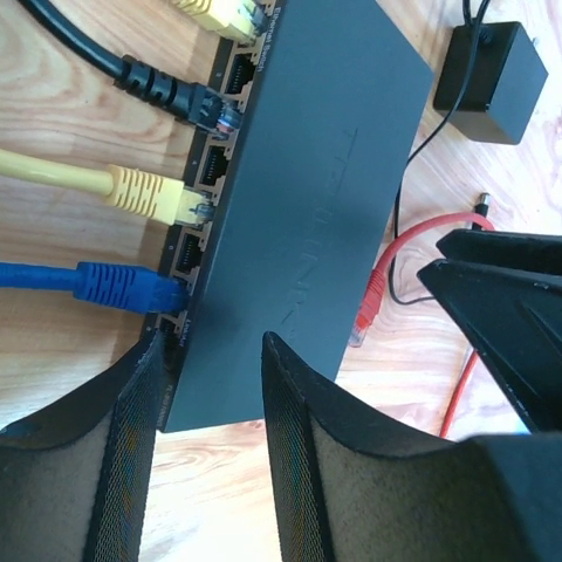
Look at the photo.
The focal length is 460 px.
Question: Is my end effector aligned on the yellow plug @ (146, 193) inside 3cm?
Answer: no

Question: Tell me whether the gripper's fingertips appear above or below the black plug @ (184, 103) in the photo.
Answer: below

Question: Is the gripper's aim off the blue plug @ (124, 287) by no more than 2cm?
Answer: no

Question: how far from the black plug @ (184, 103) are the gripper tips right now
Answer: 7.5cm

